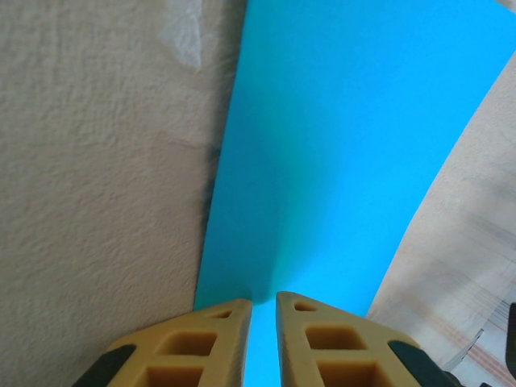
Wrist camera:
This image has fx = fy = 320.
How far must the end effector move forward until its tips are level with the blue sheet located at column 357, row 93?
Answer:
0.018 m
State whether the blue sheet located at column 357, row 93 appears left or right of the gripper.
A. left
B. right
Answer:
B. right
